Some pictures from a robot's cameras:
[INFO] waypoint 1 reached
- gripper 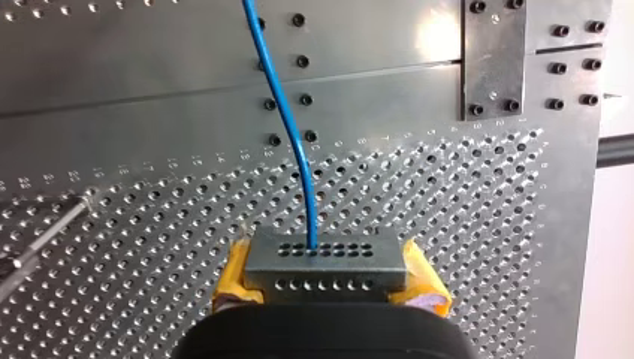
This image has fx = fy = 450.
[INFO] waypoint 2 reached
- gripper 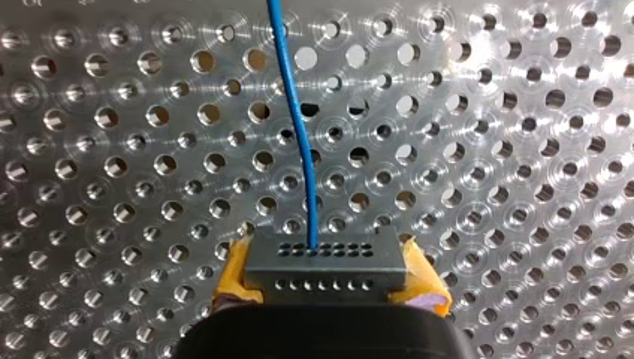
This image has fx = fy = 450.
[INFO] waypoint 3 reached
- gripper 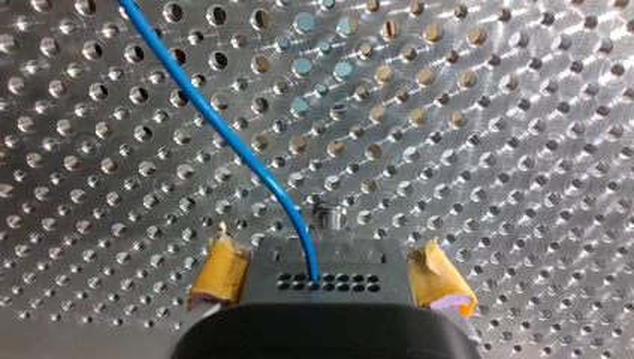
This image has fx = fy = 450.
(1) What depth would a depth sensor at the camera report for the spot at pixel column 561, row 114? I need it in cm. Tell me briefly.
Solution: 22.7 cm, roughly.
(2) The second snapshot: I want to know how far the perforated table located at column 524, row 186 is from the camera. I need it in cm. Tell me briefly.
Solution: Estimated at 19.6 cm.
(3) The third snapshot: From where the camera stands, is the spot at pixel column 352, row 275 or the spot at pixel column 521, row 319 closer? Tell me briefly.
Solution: The spot at pixel column 352, row 275, it seems.
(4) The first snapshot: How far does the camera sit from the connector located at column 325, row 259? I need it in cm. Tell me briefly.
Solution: Around 11.9 cm.
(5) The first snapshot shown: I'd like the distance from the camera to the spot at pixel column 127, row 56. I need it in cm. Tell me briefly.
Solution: 34.6 cm.
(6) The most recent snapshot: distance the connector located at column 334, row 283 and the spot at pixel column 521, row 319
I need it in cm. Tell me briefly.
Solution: Somewhere around 22.7 cm.
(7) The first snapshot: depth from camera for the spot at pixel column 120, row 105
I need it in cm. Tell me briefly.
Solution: Looks like 35.7 cm.
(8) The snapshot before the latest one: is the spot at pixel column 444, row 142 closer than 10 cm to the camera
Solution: no
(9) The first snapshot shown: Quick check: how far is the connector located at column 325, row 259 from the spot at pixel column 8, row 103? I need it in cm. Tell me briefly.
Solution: Best guess: 34.5 cm.
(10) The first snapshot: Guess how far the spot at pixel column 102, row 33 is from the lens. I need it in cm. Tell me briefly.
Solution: Depth: 33.9 cm.
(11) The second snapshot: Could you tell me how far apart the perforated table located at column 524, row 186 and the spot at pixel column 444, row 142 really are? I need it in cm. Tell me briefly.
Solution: Around 4.1 cm, point to point.
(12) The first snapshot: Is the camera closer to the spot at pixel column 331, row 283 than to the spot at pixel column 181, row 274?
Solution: yes
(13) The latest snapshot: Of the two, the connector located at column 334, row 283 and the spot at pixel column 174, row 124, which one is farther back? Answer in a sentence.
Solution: That would be the spot at pixel column 174, row 124.
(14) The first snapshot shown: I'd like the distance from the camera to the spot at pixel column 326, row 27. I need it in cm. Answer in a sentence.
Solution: Its depth is about 35.2 cm.
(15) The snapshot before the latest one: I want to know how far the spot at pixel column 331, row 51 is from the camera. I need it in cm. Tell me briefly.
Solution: About 17.5 cm.
